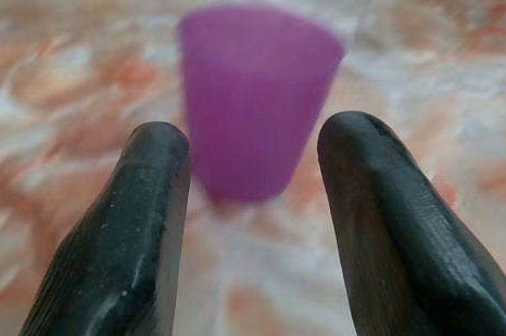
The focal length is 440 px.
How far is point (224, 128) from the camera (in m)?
0.193
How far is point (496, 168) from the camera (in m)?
0.269
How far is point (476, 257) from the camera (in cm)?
6.3
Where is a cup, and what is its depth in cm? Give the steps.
Location: (256, 115)
Edge pixels: (185, 108), (326, 97)
Apparent span = √((326 - 185)² + (108 - 97)²) = 141 px
True span ≈ 6.3 cm
Depth = focal length × true span / apparent span = 440 × 6.3 / 141 = 19.7 cm
